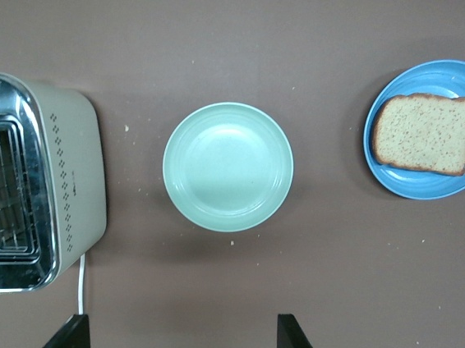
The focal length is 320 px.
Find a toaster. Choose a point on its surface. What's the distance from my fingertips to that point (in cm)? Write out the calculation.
Where the fingertips would meet: pixel (184, 320), depth ≈ 16.4 cm
Toaster: pixel (29, 133), depth ≈ 33.1 cm
Ahead = object depth − fingertip depth = 33.1 − 16.4 = 16.7 cm
Right of the fingertips ≈ -17.3 cm
Down from the fingertips ≈ -13.3 cm
Distance = √(ahead² + right² + down²) = √(16.7² + (-17.3)² + (-13.3)²) = 27.5 cm
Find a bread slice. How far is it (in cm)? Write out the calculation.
Location: (418, 135)
Edges: (418, 93), (418, 170)
Span in the image = 170 − 93 = 77 px
Actual span ≈ 10.9 cm
Distance = focal length × actual span / span in the image = 320 × 10.9 / 77 = 45.3 cm
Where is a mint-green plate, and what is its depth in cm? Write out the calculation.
Location: (228, 167)
Edges: (163, 167), (292, 167)
Span in the image = 292 − 163 = 129 px
Actual span ≈ 19.8 cm
Distance = focal length × actual span / span in the image = 320 × 19.8 / 129 = 49.1 cm
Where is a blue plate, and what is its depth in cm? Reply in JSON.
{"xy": [438, 77], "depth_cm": 45.1}
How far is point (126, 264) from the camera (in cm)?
55.8
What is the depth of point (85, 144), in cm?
43.7
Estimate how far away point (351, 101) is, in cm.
47.6
